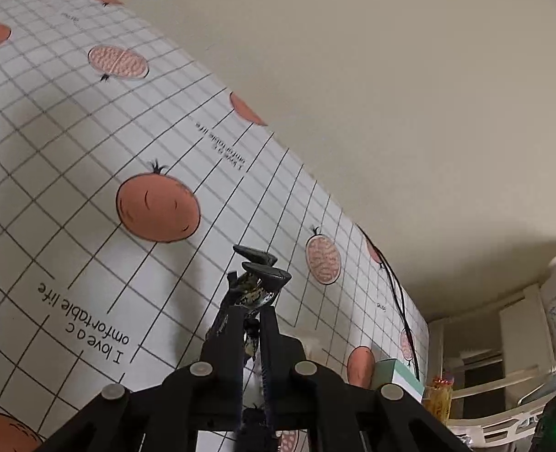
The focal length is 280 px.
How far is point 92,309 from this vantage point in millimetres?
138

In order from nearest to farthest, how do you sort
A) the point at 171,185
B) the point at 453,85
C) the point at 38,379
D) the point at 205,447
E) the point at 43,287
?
the point at 38,379, the point at 43,287, the point at 205,447, the point at 171,185, the point at 453,85

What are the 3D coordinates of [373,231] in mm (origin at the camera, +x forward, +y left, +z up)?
(506, -179, -9)

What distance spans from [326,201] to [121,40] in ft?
1.118

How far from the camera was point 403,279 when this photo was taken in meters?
0.563

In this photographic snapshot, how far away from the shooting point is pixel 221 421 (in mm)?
59

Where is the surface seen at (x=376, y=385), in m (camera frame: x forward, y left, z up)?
(0.295, -0.129, -0.195)

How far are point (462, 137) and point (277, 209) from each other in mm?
315

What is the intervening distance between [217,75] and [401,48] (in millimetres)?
254

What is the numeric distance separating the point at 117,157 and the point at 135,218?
0.056 meters

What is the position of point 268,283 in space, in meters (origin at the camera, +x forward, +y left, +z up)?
(0.139, 0.005, -0.029)

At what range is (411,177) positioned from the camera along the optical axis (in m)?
0.422

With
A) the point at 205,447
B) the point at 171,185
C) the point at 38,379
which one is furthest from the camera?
the point at 171,185

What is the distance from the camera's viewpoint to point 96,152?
0.179 meters

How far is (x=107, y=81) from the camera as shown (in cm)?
20.7

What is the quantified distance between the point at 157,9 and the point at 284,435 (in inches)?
21.80

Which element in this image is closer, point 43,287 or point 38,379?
point 38,379

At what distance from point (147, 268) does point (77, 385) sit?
94 mm

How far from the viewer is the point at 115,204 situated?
0.579 ft

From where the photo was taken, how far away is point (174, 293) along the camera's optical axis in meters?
0.184

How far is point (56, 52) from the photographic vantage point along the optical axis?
0.172 meters

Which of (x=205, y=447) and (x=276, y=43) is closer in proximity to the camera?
(x=205, y=447)

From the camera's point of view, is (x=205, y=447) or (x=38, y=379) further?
(x=205, y=447)
